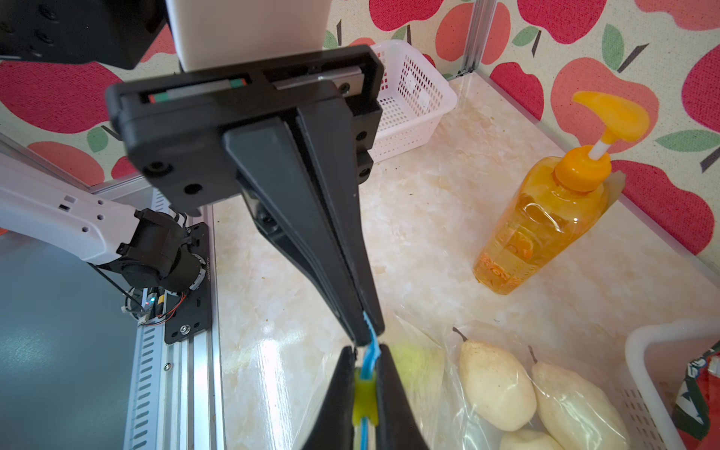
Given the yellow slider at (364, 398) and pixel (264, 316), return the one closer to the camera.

The yellow slider at (364, 398)

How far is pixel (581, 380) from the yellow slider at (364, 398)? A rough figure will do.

About 0.32 m

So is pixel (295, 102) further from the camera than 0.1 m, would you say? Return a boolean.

False

